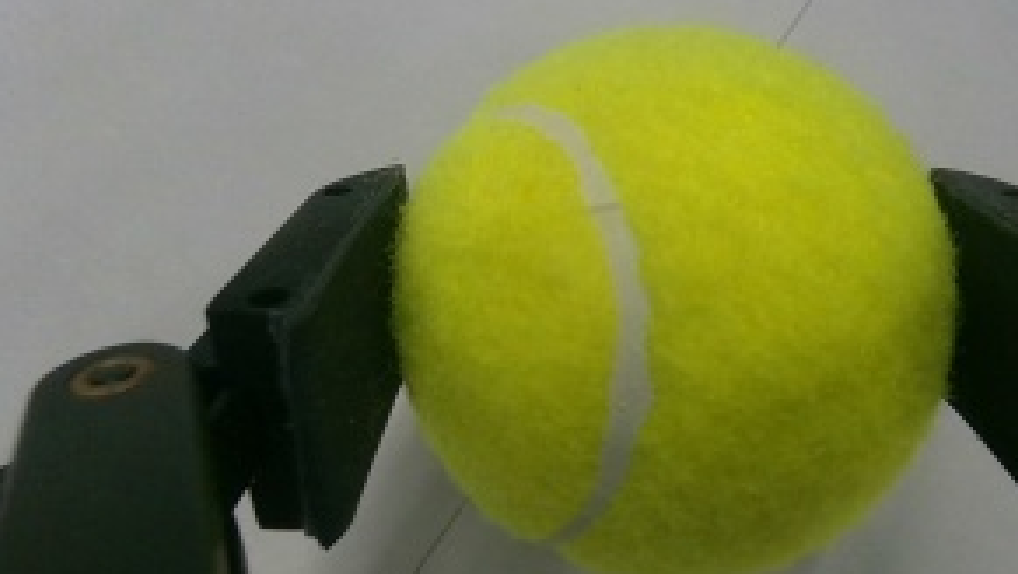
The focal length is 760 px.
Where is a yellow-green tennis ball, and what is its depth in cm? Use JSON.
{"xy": [673, 278], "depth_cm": 7.7}
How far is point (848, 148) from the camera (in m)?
0.09
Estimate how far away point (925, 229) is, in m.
0.09
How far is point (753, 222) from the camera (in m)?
0.08
